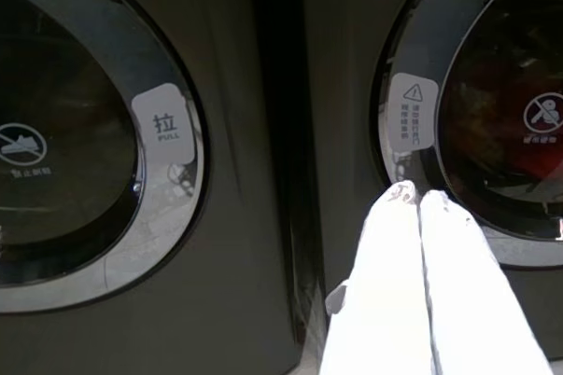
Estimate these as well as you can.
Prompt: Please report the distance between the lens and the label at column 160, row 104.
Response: 0.645 meters

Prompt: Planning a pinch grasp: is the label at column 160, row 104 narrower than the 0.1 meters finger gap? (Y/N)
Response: Y

